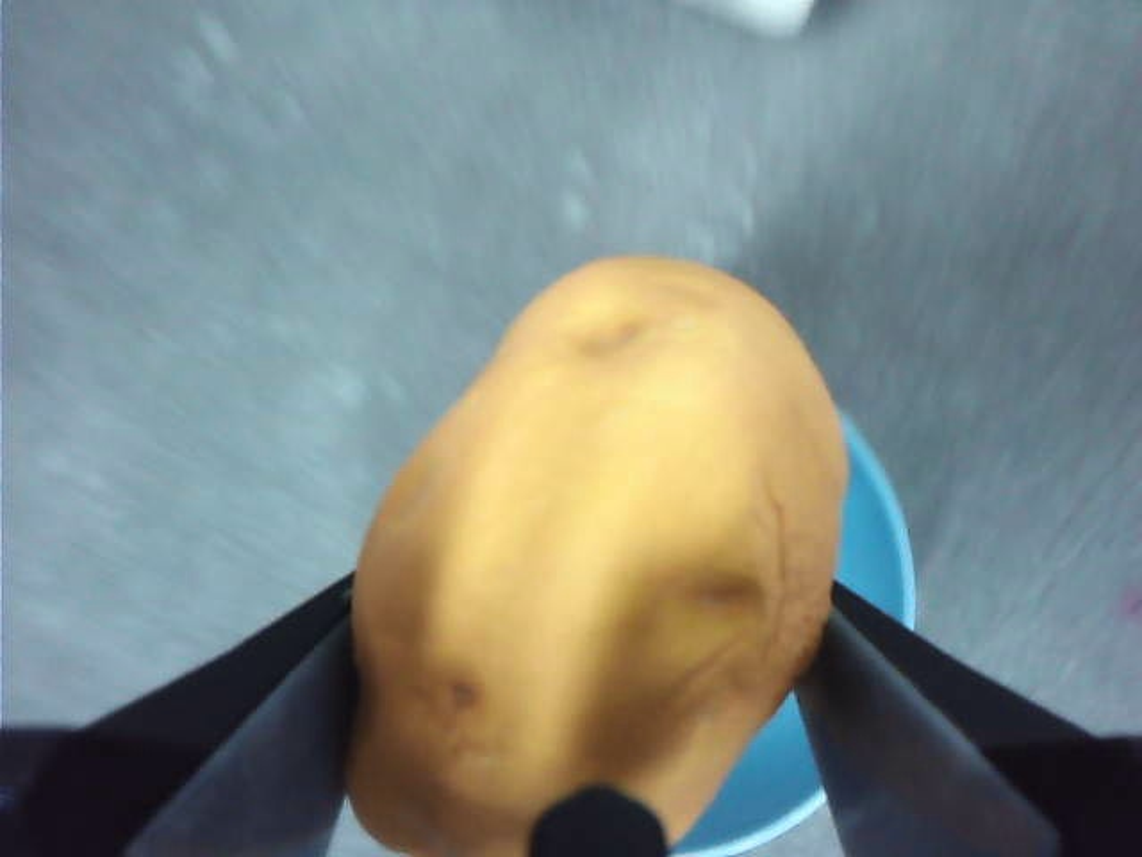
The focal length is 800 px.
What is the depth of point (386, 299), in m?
0.25
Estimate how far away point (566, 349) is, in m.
0.09
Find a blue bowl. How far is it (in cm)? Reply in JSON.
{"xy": [775, 807], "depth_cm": 18.1}
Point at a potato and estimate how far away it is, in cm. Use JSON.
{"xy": [600, 552], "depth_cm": 8.2}
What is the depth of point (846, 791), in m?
0.11
